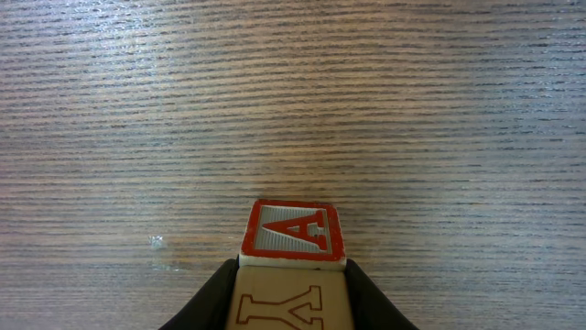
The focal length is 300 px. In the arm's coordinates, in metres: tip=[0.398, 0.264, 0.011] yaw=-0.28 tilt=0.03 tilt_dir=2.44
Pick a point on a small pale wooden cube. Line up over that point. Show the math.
Small pale wooden cube: at (293, 302)
Going straight down, the gripper lands at: (291, 231)
Gap right in the picture ≈ 0.002 m
Gap up in the picture ≈ 0.012 m, after correcting for the viewing angle (in raw pixels, the point is below the landing spot)
Picture right, in the arm's axes = (cos(yaw), sin(yaw)) = (cos(-0.28), sin(-0.28)) = (0.961, -0.276)
Picture up, in the arm's axes = (-sin(yaw), cos(yaw)) = (0.276, 0.961)
Move = gap right * picture right + gap up * picture up = 0.002 * (0.961, -0.276) + 0.012 * (0.276, 0.961) = (0.005, 0.011) m
New position = tip + move = (0.398, 0.264) + (0.005, 0.011) = (0.403, 0.275) m
Length of the move = sqrt(0.005^2 + 0.011^2) = 0.012 m
Lined up before moving (within 0.02 m)? 0.012 < 0.02, so yes
